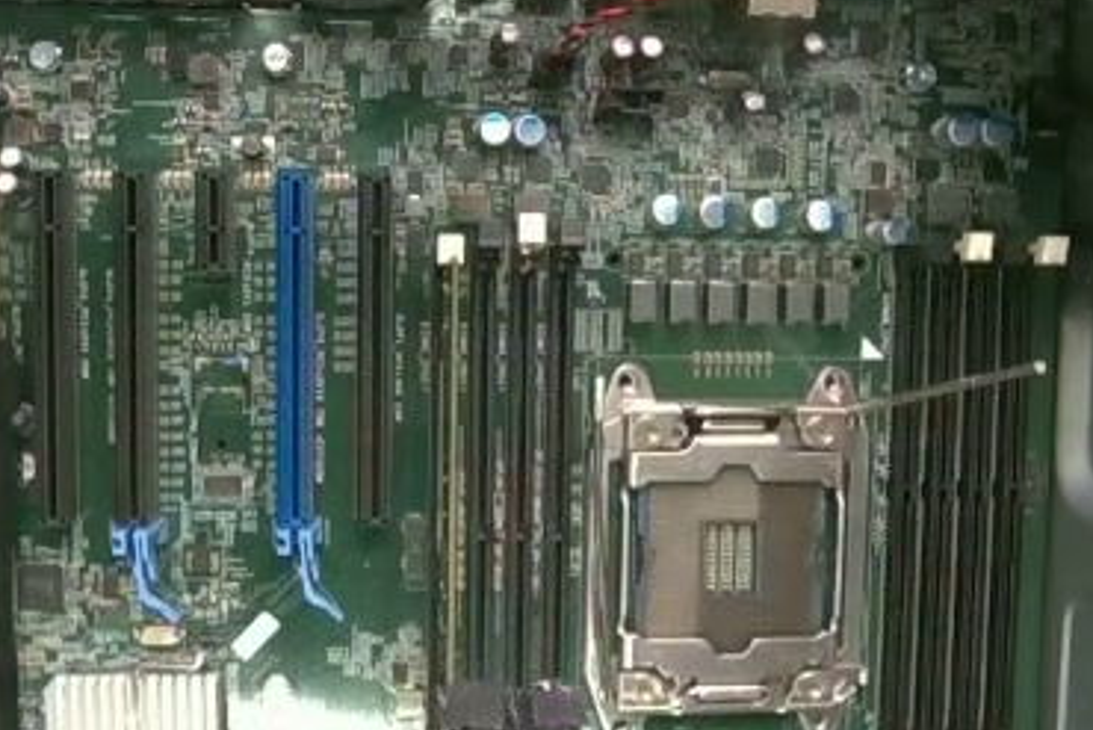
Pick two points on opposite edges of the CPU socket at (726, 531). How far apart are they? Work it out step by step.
Physical span ≈ 8.4 cm
Edge pixels: (726, 403), (726, 713)
Span in pixels = 713 − 403 = 310 px
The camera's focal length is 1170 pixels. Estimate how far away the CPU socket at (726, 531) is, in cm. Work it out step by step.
Distance from the camera = focal length × physical span / span in pixels = 1170 × 8.4 / 310 = 31.7 cm
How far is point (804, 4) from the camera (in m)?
0.277
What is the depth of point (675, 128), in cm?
30.6
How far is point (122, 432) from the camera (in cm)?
29.8
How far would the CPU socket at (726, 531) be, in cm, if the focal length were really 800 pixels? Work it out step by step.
Distance from the camera = focal length × physical span / span in pixels = 800 × 8.4 / 310 = 21.7 cm
